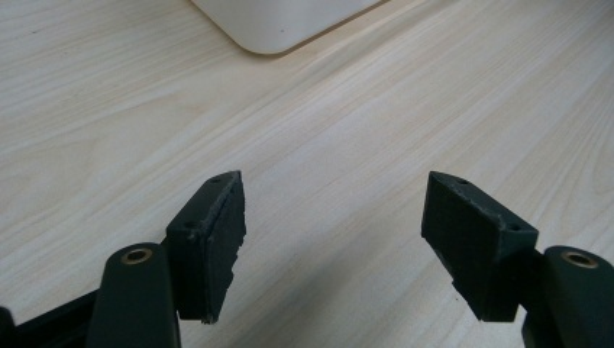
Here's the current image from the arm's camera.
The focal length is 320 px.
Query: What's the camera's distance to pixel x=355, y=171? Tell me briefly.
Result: Roughly 161 millimeters.
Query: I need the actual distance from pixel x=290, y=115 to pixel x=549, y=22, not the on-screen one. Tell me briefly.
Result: It's about 225 millimeters.
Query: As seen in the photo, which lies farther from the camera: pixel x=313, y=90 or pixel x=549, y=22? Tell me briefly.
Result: Pixel x=549, y=22.
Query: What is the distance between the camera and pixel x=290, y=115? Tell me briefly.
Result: The depth is 174 millimeters.
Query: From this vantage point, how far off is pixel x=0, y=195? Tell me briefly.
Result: 137 millimeters from the camera.
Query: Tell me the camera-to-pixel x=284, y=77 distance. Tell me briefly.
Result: It's about 186 millimeters away.
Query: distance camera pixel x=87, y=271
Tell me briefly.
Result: Roughly 126 millimeters from the viewpoint.
